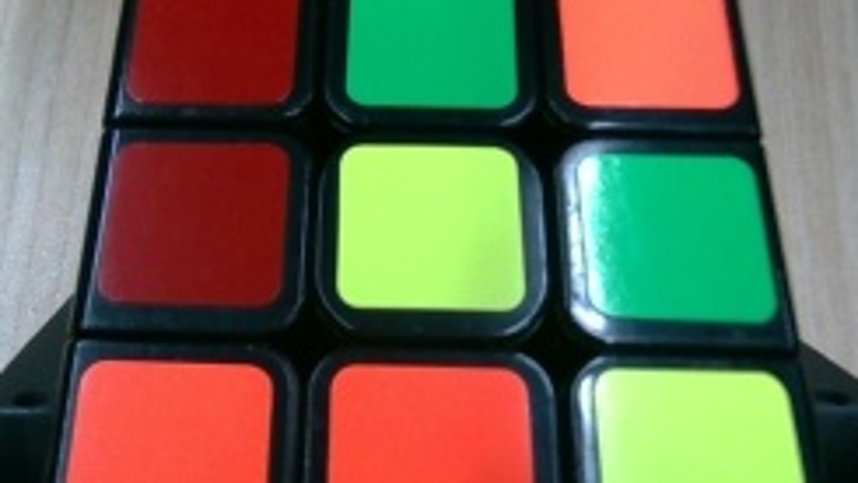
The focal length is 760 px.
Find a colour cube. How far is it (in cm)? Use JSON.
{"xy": [436, 383], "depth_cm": 5.3}
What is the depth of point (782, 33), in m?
0.135
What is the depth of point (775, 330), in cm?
5.4
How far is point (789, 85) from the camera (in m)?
0.132
